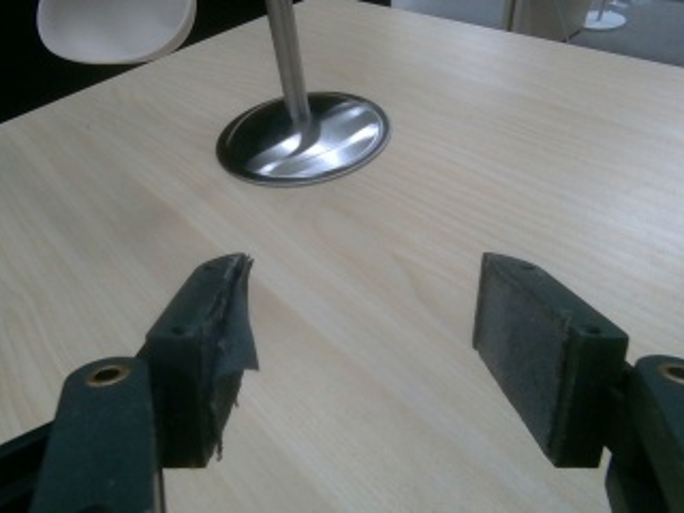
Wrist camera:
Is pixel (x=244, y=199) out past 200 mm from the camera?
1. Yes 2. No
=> 1.
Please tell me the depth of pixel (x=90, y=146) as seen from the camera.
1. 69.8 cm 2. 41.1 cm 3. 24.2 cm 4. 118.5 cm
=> 2.
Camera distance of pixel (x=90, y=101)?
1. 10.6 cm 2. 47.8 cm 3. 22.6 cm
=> 2.
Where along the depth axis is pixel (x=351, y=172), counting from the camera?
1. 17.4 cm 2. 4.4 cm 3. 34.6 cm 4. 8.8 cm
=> 3.
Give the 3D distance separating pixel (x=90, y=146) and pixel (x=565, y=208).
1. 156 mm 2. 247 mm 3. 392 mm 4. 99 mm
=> 3.
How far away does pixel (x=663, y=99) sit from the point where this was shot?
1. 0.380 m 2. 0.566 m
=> 1.
